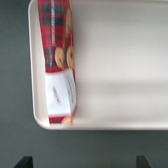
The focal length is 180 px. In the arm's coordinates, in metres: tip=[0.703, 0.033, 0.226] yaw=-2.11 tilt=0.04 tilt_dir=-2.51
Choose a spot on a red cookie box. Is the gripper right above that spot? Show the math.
Red cookie box: pixel (58, 56)
Going straight down, the gripper lands at: (86, 105)
Gap right in the image ≈ -0.044 m
Gap up in the image ≈ 0.098 m
Image right, in the arm's axes = (cos(yaw), sin(yaw)) = (cos(-2.11), sin(-2.11)) = (-0.513, -0.858)
Image up, in the arm's axes = (-sin(yaw), cos(yaw)) = (0.858, -0.513)
Move = gap right × image right + gap up × image up = -0.044 × (-0.513, -0.858) + 0.098 × (0.858, -0.513) = (0.107, -0.013) m
Target = tip + move = (0.703, 0.033) + (0.107, -0.013) = (0.810, 0.020) m
Length of the move = √(0.107² + (-0.013)²) = 0.108 m
Lined up (within 0.02 m)? 0.108 ≥ 0.02, so no
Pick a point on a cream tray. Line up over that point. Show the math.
Cream tray: pixel (146, 65)
Going straight down, the gripper lands at: (86, 105)
Gap right in the image ≈ 0.124 m
Gap up in the image ≈ 0.083 m
Image right, in the arm's axes = (cos(yaw), sin(yaw)) = (cos(-2.11), sin(-2.11)) = (-0.513, -0.858)
Image up, in the arm's axes = (-sin(yaw), cos(yaw)) = (0.858, -0.513)
Move = gap right × image right + gap up × image up = 0.124 × (-0.513, -0.858) + 0.083 × (0.858, -0.513) = (0.008, -0.149) m
Target = tip + move = (0.703, 0.033) + (0.008, -0.149) = (0.711, -0.116) m
Length of the move = √(0.008² + (-0.149)²) = 0.149 m
Lined up already (within 0.02 m)? 0.149 ≥ 0.02, so no
